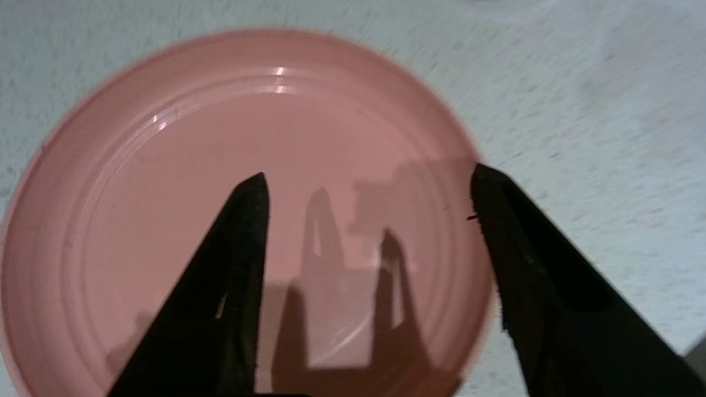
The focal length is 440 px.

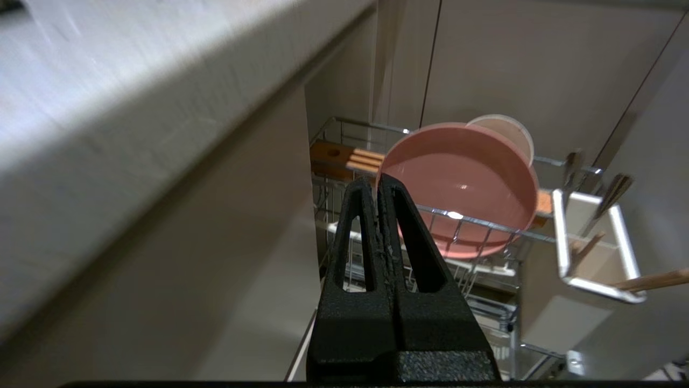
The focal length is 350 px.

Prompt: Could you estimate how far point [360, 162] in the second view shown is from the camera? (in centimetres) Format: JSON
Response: {"result_cm": 53.4}

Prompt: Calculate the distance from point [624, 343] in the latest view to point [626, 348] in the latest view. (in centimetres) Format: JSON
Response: {"result_cm": 0.6}

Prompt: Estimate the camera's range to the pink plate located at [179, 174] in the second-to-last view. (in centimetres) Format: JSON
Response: {"result_cm": 21.8}

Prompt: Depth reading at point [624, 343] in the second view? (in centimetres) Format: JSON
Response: {"result_cm": 41.2}

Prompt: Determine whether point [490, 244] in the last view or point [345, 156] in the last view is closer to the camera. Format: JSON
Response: {"result": "point [490, 244] in the last view"}

